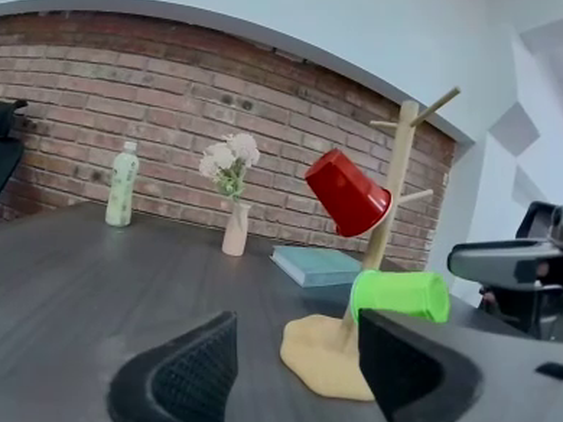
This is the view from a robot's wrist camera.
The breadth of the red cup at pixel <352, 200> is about 0.052 meters.
